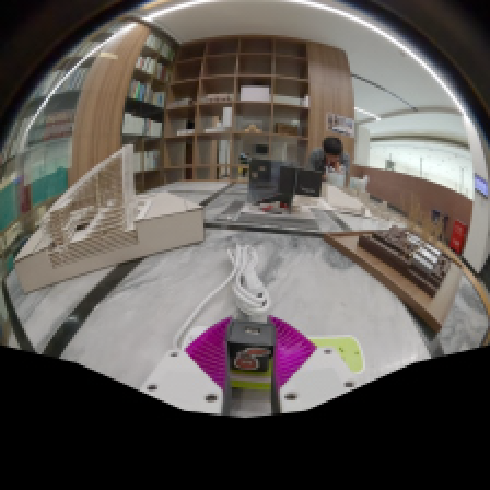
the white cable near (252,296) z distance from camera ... 0.247 metres
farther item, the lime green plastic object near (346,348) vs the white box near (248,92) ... the white box
